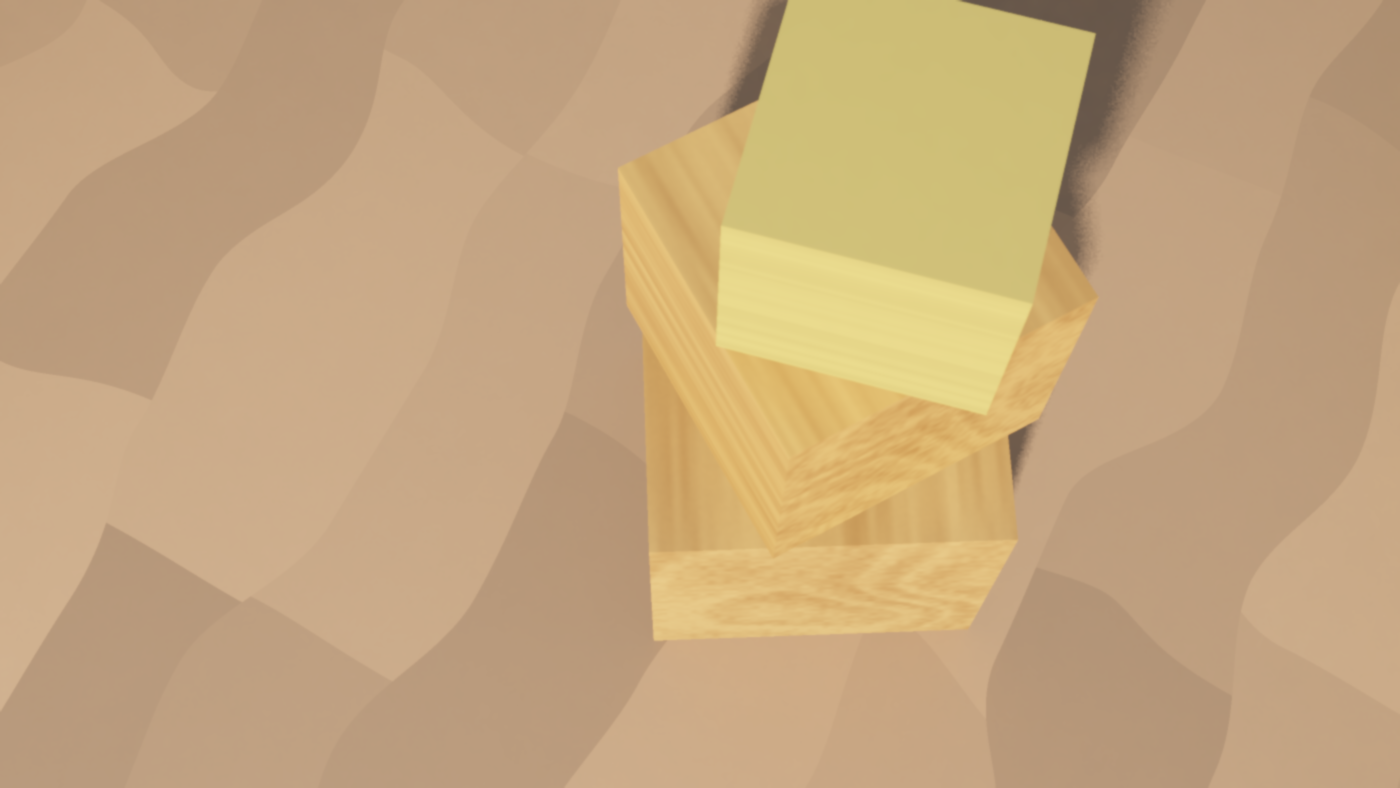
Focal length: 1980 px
The distance between the lens and the cube near (899, 193) is 18.0 cm.
As the crow flies, the spot at pixel (1044, 293) to the cube near (899, 193) is 3.4 cm.
The depth at the spot at pixel (574, 421) is 29.0 cm.
As the crow flies, the spot at pixel (546, 43) to the spot at pixel (273, 593) is 9.7 cm.
